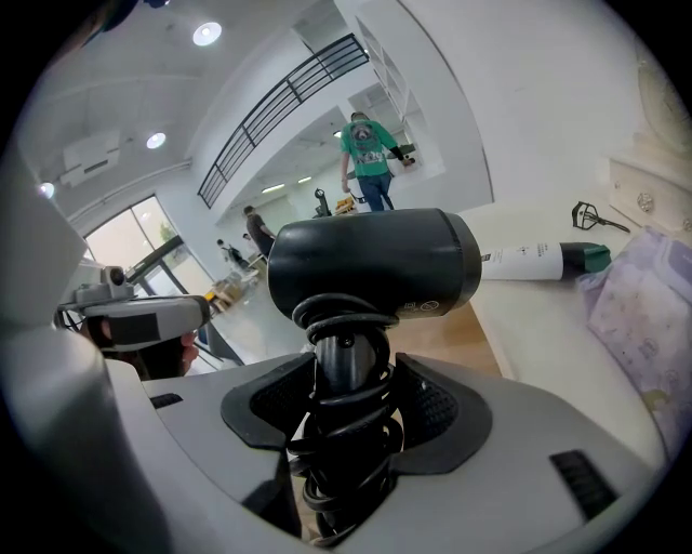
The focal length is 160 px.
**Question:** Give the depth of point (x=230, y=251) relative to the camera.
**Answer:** 3.79 m

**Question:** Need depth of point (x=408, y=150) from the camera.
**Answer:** 1.80 m

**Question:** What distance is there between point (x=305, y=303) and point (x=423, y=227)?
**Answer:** 0.09 m

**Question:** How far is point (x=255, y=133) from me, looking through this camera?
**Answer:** 2.63 m

